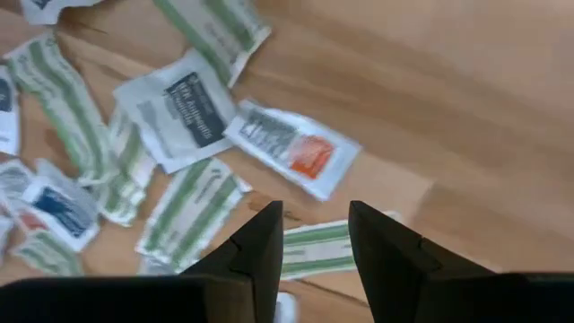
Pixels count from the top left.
(1) From the camera's view, is it untrue that the white sachet located at x=176, y=102 is not to the left of the green-and-white strip located at x=45, y=74?
Solution: No
(2) Reading the image from its top edge downward, does the green-and-white strip located at x=45, y=74 come before the green strip located at x=186, y=189?
Solution: Yes
(3) Suppose the camera were aimed squarely at the green strip located at x=186, y=189. Which way, right or left, should it pan to center the green-and-white strip located at x=45, y=74?
Solution: Left
(4) Moving the green strip located at x=186, y=189 the least distance sideways to touch a side border, which border, left or right, would it touch?
Solution: Left
